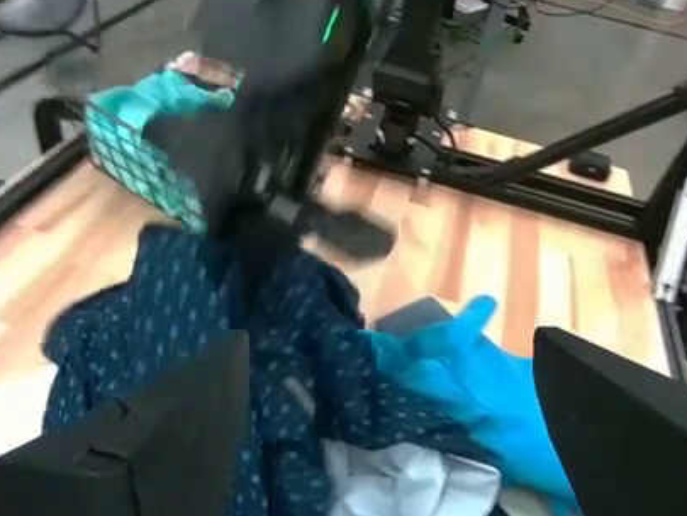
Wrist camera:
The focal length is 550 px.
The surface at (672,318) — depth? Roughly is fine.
65 cm
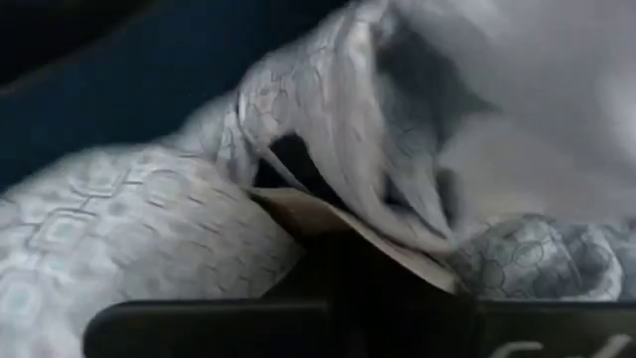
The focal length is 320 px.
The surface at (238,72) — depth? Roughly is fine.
12 cm
